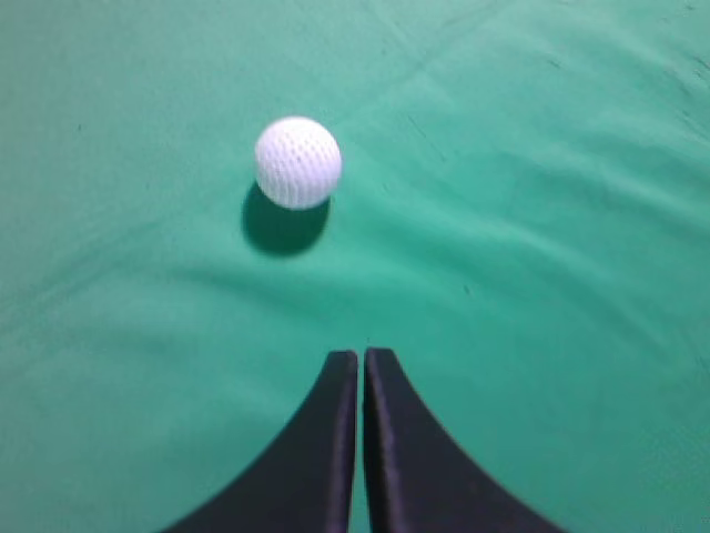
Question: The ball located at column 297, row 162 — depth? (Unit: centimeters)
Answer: 22.8

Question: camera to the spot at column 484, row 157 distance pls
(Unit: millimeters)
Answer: 277

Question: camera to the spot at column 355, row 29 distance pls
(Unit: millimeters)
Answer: 287

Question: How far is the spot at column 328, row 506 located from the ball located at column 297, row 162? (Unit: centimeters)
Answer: 17.7

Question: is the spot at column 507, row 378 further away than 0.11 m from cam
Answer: Yes.

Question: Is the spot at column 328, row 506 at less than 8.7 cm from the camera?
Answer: Yes.

